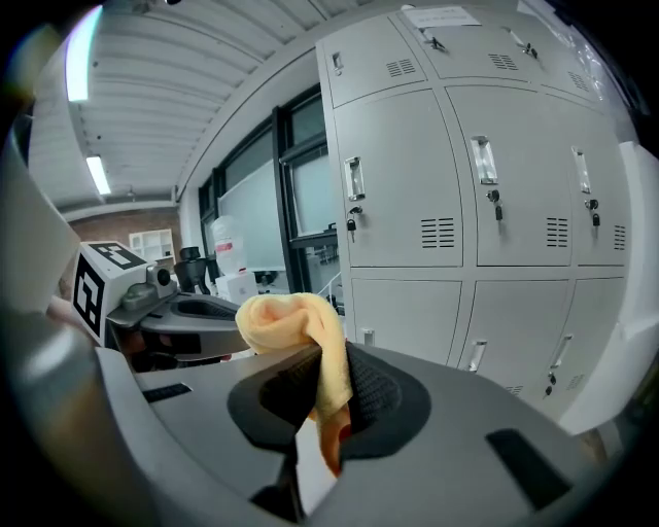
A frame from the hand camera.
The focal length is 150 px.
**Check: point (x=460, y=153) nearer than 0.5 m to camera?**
yes

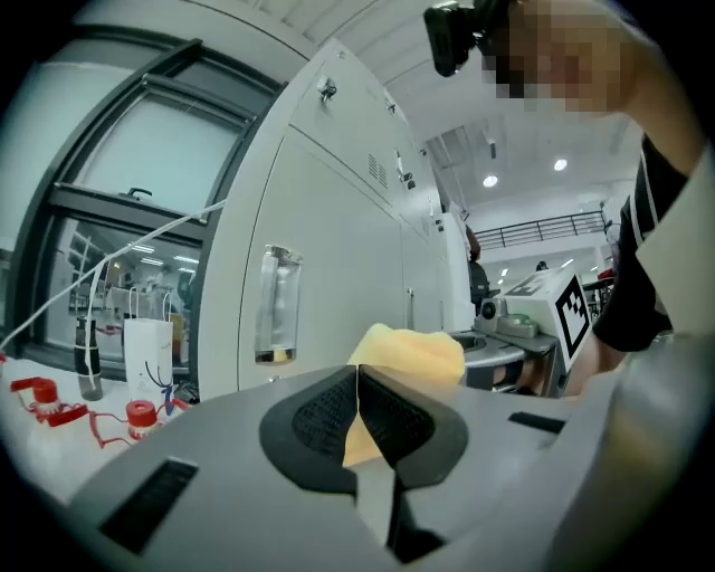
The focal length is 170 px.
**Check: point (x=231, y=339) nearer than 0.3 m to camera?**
yes

